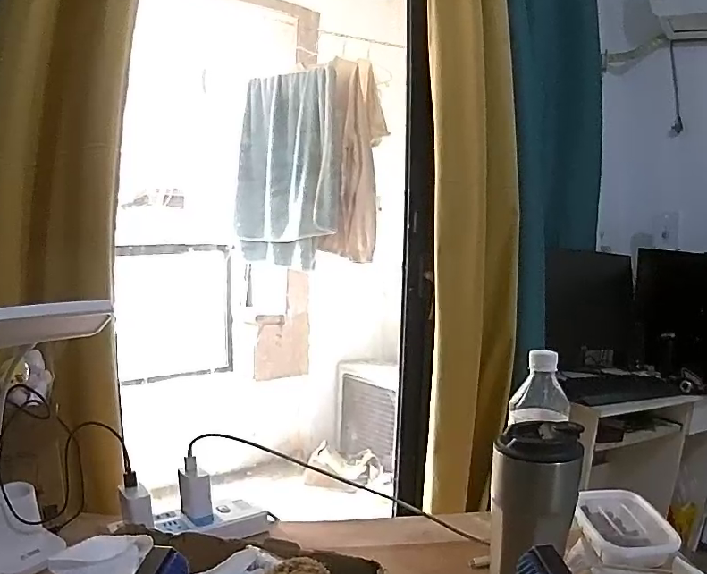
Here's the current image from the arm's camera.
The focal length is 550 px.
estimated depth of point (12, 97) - 24.6 inches.
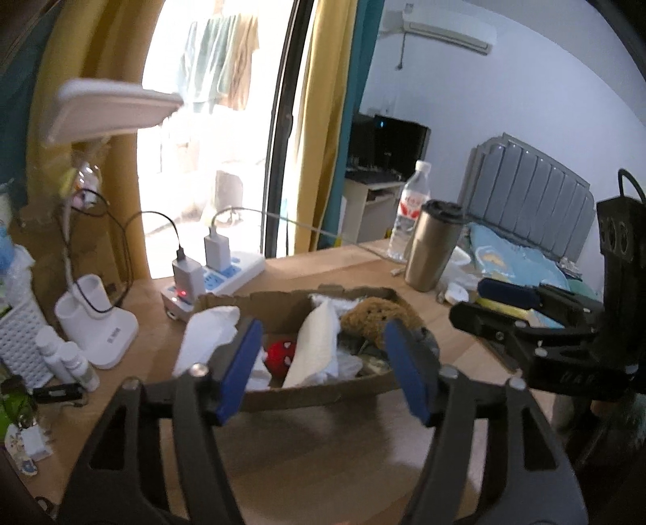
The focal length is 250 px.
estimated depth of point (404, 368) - 3.7 inches.
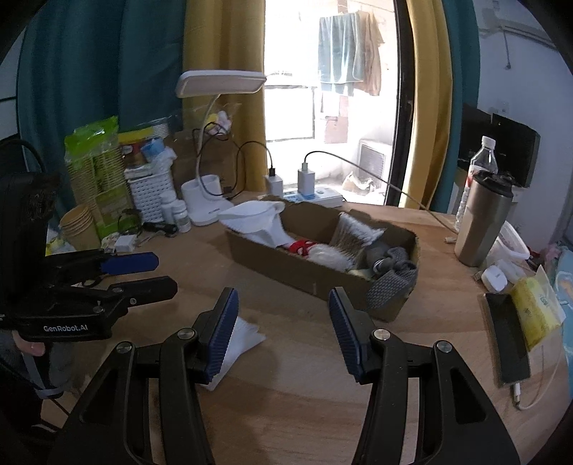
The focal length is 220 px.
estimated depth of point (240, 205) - 12.8 inches.
